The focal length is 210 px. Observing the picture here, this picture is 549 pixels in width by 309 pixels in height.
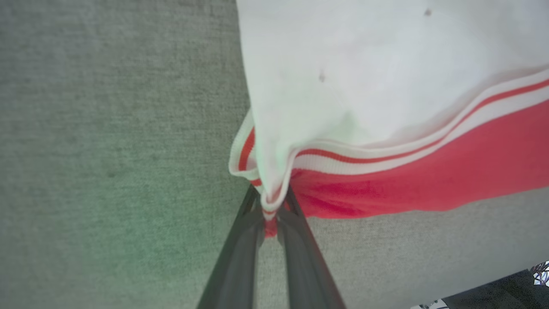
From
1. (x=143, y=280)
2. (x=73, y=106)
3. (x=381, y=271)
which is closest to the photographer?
(x=73, y=106)

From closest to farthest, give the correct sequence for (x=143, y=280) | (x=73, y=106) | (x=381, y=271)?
(x=73, y=106) < (x=143, y=280) < (x=381, y=271)

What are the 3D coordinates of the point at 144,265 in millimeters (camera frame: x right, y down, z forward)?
(-59, 54, 93)

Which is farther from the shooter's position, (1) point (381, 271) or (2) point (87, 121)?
(1) point (381, 271)

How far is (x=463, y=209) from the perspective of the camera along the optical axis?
12.2 centimetres

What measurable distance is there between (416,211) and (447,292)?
116mm

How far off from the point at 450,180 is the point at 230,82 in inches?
4.52

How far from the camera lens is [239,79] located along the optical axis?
0.074m

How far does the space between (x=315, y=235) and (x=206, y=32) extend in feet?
0.334

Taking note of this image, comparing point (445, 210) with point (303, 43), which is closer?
point (303, 43)

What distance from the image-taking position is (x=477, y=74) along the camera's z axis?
8.0 cm

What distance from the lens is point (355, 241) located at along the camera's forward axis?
4.51 inches

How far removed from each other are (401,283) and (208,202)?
14.6 cm

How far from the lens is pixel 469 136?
0.299ft

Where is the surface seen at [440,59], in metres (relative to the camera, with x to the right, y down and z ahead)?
(0.062, -0.033, 0.076)

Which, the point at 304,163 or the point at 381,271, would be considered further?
the point at 381,271

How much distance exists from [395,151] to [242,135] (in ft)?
0.206

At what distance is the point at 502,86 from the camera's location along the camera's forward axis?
0.084m

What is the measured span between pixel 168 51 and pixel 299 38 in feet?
0.139

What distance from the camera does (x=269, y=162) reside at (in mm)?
79

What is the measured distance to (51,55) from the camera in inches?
2.40

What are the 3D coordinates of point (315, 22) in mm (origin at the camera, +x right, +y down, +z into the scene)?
(13, -39, 64)

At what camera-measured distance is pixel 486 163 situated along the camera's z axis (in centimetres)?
10.2
